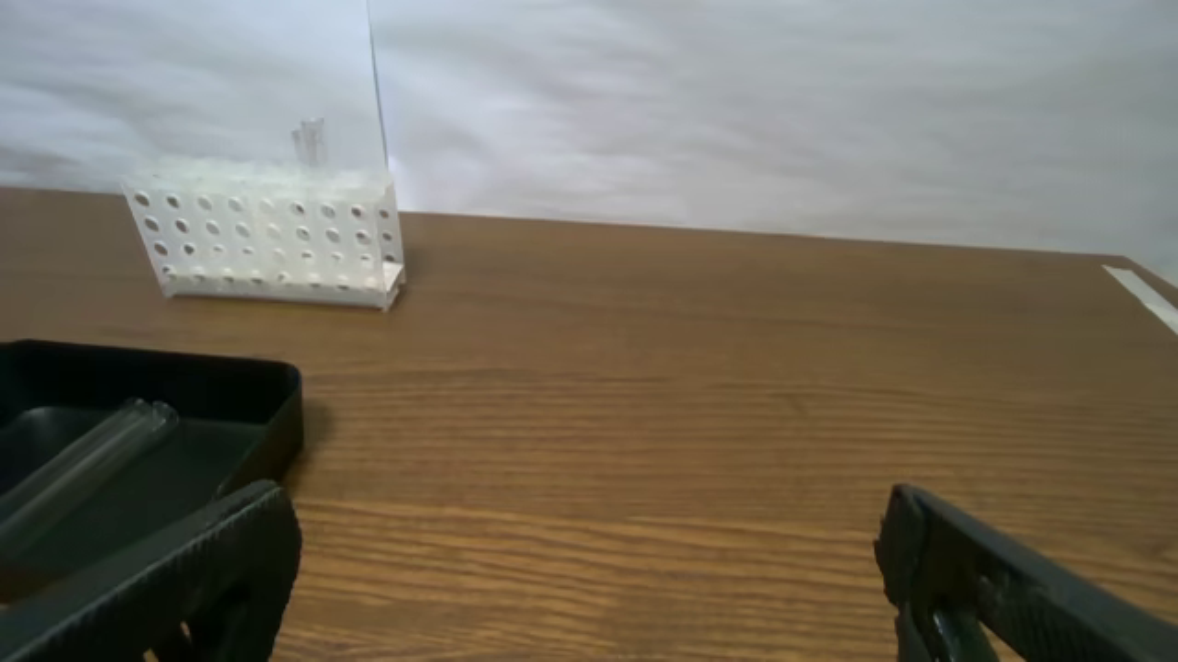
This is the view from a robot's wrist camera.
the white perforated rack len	190 millimetres
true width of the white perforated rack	101 millimetres
